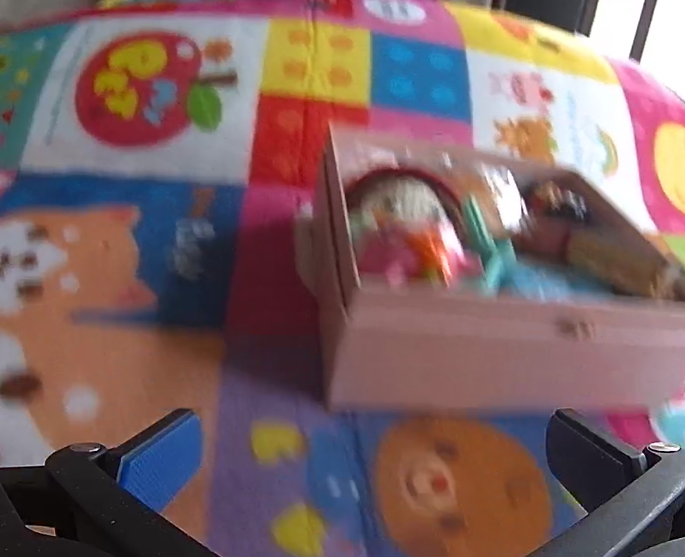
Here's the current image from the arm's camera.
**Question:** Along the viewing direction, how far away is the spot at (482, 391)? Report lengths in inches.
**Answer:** 9.9

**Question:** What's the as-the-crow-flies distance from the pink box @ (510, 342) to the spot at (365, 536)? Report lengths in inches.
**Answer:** 4.0

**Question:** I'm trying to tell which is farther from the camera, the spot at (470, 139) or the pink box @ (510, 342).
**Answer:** spot at (470, 139)

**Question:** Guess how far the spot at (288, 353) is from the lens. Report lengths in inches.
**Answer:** 10.9

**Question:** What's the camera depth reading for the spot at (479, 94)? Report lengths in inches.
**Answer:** 20.4

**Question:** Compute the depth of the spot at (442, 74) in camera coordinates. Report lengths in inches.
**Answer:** 20.3

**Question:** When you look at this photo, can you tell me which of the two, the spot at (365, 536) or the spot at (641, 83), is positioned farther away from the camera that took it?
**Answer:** spot at (641, 83)

